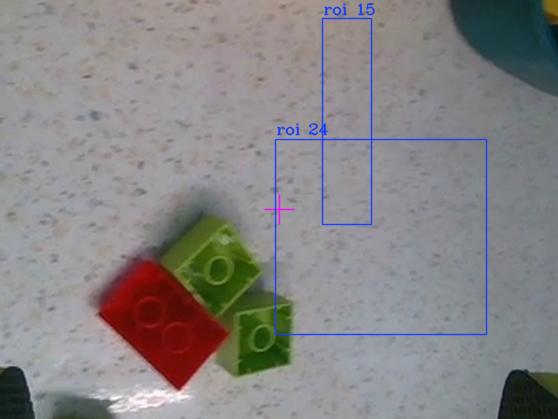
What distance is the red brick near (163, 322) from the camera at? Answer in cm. I'd say 26.4 cm.
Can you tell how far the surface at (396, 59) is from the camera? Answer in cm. Close to 33.8 cm.
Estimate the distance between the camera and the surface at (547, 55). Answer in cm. I'd say 30.9 cm.
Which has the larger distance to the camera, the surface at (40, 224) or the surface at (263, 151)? The surface at (263, 151) is deeper.
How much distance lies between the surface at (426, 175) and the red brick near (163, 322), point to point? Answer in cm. It comes to 18.3 cm.
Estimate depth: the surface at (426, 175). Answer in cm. I'd estimate 36.6 cm.
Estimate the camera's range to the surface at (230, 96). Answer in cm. Somewhere near 28.5 cm.
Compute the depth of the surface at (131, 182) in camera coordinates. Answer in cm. Roughly 26.6 cm.
